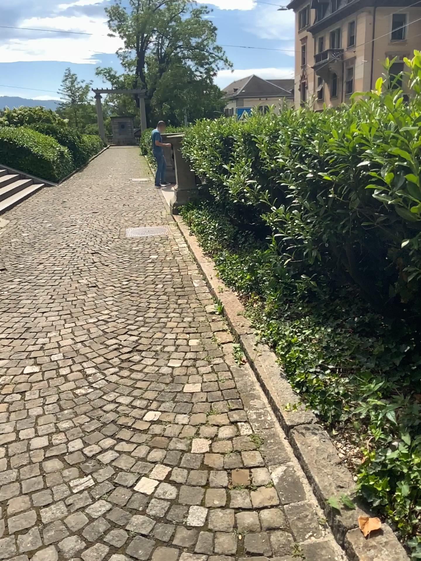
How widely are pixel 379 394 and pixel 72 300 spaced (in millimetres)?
2938

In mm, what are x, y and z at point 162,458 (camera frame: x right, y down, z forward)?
(-219, 849, 2156)

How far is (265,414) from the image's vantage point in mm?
2428

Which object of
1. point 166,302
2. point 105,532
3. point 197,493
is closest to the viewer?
point 105,532

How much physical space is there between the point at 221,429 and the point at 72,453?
2.37 feet

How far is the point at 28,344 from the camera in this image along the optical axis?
3.40m

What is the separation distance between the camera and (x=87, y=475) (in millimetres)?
2051

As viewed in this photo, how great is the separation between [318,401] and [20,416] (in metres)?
1.58

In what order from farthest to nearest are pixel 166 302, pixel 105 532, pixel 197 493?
pixel 166 302
pixel 197 493
pixel 105 532

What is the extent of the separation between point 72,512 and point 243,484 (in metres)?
0.70

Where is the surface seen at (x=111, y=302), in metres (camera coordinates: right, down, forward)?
(-0.88, 0.25, 4.20)

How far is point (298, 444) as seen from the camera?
83.2 inches

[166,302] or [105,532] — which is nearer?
[105,532]

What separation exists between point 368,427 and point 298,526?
55 centimetres

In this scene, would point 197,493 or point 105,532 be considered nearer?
point 105,532

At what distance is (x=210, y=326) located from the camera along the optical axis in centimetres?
360

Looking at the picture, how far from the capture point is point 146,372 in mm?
2951

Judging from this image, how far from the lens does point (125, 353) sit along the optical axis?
3.23 metres

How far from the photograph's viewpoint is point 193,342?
336 cm

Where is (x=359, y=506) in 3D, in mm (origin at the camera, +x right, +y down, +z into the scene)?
(549, 850, 1709)

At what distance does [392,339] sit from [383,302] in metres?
0.34

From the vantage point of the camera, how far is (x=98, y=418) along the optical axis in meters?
2.47
